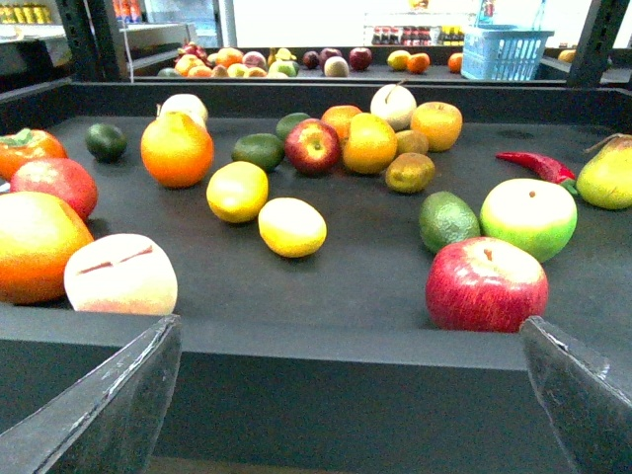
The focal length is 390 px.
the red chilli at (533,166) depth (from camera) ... 59.5 cm
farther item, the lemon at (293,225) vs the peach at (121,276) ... the lemon
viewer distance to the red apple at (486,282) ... 25.4 cm
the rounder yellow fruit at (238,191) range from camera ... 44.4 cm
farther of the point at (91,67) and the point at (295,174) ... the point at (91,67)
